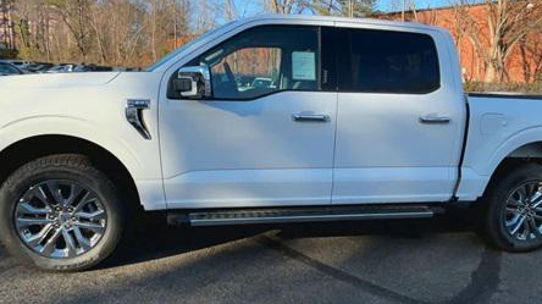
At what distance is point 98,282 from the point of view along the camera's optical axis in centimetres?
331

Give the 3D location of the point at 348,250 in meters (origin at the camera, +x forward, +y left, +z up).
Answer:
(3.94, -0.74, -0.94)

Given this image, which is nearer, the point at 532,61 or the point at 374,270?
the point at 374,270

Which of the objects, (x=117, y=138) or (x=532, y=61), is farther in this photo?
(x=532, y=61)

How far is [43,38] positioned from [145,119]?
63.2m

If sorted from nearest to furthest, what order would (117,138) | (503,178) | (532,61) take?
(117,138) < (503,178) < (532,61)

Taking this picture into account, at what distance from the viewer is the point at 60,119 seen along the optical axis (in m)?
3.16

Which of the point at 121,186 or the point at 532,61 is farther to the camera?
the point at 532,61

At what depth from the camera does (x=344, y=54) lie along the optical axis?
11.5ft

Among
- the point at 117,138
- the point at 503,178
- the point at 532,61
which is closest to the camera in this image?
the point at 117,138

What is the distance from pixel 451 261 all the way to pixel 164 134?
2.78 meters

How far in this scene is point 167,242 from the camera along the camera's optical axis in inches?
162

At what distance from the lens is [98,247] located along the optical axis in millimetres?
3409

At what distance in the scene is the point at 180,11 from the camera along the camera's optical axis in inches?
1581

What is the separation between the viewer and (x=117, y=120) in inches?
126

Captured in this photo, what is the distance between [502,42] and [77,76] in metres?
33.4

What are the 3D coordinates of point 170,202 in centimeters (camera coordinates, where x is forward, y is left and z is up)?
(339, 80, -40)

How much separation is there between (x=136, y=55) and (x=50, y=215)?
47.5 m

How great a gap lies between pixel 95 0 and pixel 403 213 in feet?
178

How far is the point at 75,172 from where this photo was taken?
3.29 metres

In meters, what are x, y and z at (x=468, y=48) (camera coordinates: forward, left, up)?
(36.92, -18.02, 9.48)

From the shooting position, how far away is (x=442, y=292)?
3.23 meters

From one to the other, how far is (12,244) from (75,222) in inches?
18.9
